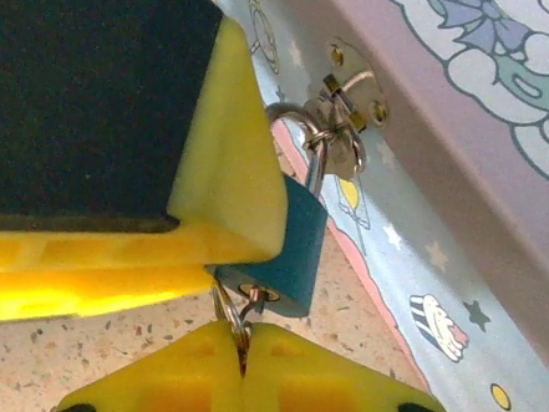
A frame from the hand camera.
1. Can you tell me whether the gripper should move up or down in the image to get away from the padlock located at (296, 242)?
Down.
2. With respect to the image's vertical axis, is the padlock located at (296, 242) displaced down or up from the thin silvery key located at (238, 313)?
Up.
